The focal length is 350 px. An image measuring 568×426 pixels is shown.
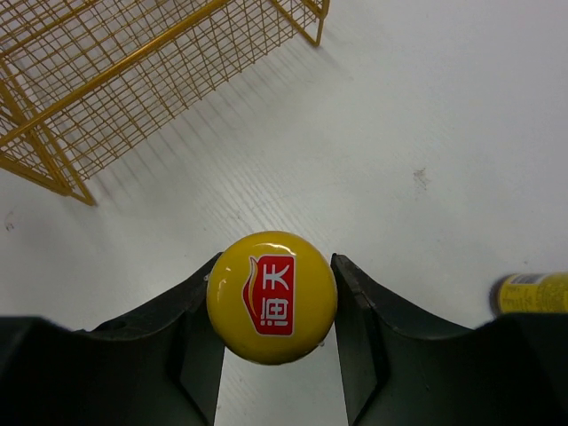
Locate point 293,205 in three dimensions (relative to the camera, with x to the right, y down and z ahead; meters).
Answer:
(0.010, -0.005, 0.296)

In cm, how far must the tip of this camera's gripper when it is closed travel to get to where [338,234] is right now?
14.7

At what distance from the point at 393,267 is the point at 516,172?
0.138 metres

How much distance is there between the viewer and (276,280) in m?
0.089

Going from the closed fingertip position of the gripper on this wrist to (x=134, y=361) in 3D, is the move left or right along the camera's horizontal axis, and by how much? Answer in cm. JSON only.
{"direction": "left", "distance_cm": 2.2}

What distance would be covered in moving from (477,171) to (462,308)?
11.7cm

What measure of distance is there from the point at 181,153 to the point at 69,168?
0.317 ft

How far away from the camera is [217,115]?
31.8cm

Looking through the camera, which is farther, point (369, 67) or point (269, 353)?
point (369, 67)

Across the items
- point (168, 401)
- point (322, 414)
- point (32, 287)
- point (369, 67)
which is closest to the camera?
point (168, 401)

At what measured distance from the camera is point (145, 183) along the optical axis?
0.303 m

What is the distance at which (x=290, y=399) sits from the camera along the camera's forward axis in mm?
260

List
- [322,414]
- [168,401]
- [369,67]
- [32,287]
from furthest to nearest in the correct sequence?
[369,67] > [32,287] > [322,414] > [168,401]

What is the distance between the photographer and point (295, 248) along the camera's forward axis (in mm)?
93

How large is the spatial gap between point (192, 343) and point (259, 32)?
329mm

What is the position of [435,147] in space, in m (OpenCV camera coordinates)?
(0.135, -0.056, 0.305)

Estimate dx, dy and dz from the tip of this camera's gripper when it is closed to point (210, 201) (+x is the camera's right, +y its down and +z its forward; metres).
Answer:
(-0.060, -0.030, 0.149)

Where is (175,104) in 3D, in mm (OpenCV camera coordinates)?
(-97, -99, 321)

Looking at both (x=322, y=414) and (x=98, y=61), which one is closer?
(x=322, y=414)

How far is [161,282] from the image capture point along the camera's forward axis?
28.3cm

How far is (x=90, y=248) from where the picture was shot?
0.953 ft

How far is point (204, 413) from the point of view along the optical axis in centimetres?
9.5

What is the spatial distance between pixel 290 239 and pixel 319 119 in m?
0.240

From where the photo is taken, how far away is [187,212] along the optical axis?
0.972 feet

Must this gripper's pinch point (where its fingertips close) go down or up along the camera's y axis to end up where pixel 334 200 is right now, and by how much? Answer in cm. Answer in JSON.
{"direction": "up", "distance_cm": 3.1}

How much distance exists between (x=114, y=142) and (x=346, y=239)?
0.731 feet

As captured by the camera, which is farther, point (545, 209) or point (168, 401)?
point (545, 209)
